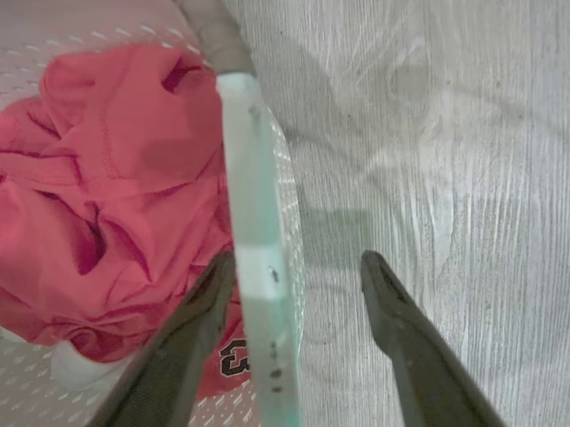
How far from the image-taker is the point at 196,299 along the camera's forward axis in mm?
88

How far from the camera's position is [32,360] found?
0.246 metres

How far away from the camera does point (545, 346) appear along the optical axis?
8.61 inches

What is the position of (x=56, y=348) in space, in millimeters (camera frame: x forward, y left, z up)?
(235, 171, -102)

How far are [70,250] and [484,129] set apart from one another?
275mm

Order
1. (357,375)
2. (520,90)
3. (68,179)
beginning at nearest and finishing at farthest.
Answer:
(68,179) < (520,90) < (357,375)

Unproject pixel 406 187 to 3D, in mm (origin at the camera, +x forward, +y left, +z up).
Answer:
(226, -89, 19)

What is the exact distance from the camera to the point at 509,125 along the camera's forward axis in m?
0.205

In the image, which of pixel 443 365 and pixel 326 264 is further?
pixel 326 264

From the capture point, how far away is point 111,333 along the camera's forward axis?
0.216m

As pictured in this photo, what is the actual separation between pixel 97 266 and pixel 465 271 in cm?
24.4

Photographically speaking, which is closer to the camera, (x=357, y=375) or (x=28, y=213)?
(x=28, y=213)

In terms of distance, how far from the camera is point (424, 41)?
0.210 m

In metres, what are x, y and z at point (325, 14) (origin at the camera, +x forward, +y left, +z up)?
(0.221, -0.029, 0.144)

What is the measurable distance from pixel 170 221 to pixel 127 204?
0.079 feet

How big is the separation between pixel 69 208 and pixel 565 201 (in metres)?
0.319

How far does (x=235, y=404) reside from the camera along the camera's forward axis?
20.9cm

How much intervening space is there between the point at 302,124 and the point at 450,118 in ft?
0.345

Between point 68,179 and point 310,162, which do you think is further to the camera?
point 310,162

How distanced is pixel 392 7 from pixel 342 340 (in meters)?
0.252

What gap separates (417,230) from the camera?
0.228 m

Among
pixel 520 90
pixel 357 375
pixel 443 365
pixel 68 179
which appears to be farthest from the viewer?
pixel 357 375

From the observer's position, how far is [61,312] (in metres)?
0.186
